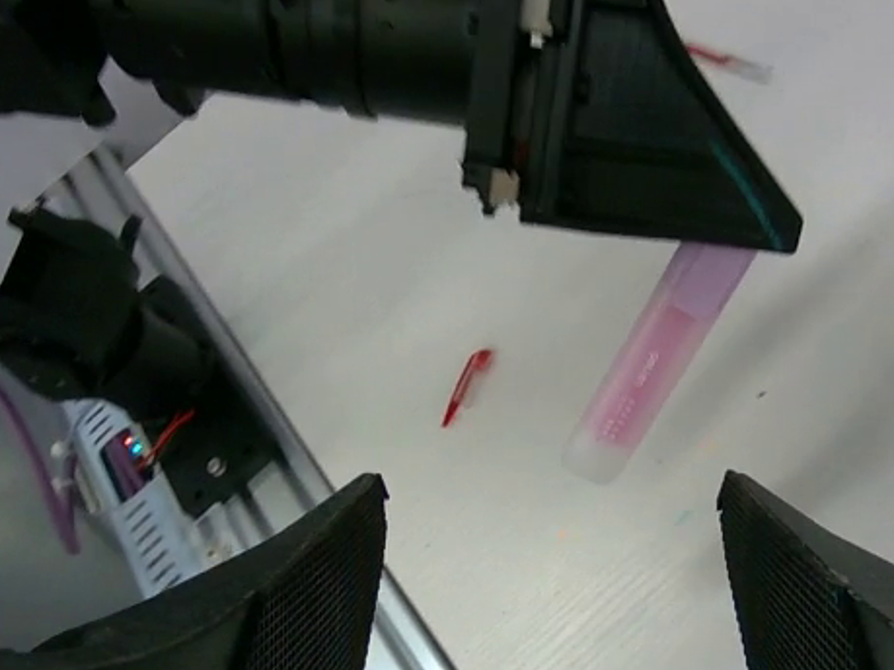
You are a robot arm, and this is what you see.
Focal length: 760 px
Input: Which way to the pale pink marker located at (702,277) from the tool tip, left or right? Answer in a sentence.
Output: Relative to the end effector, the pale pink marker falls on the right.
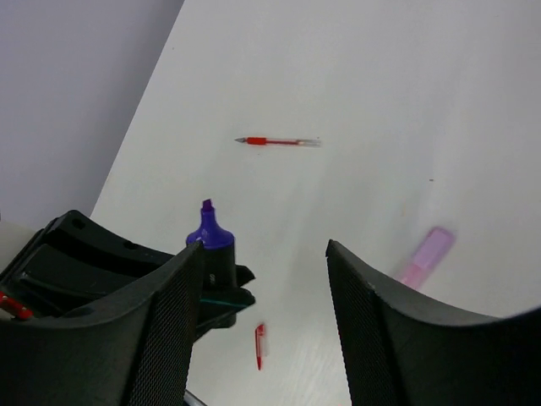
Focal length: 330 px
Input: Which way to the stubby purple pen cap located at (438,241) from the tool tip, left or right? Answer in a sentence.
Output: Relative to the end effector, the stubby purple pen cap located at (438,241) falls on the right.
